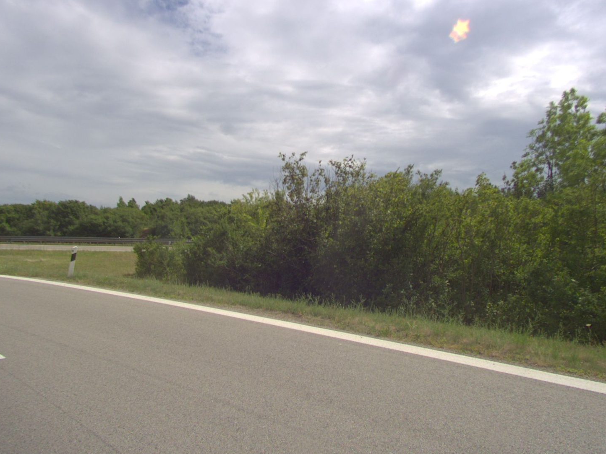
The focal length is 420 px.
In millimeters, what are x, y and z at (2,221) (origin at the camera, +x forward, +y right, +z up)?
(66986, -49097, 854)

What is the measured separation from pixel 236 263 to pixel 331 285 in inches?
133

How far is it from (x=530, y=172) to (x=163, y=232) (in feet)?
194

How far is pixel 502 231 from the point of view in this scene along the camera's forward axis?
11723 mm

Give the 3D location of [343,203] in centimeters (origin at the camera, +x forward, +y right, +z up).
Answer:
(1241, 120, 69)

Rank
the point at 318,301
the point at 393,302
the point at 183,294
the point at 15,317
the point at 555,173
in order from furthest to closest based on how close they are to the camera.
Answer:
the point at 555,173, the point at 318,301, the point at 393,302, the point at 183,294, the point at 15,317

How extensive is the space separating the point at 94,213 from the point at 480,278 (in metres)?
75.6

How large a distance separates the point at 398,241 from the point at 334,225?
2.13 metres

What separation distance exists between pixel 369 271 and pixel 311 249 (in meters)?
2.61

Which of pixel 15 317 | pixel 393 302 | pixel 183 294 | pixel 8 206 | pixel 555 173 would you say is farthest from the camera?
pixel 8 206

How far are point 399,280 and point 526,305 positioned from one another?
3238 millimetres

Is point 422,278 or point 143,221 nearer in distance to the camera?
point 422,278

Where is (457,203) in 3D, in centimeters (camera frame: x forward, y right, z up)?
(1135, 412, 62)

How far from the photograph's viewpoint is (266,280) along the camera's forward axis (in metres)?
15.5

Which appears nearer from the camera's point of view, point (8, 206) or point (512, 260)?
point (512, 260)

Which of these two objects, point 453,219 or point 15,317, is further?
point 453,219

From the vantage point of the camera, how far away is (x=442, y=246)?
12134mm

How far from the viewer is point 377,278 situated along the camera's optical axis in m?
12.1

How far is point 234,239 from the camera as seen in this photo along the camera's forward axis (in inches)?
657

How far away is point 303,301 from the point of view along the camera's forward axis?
44.2ft

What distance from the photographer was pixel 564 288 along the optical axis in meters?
9.61

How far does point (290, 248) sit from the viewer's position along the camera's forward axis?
45.0 feet

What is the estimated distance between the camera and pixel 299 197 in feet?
48.7
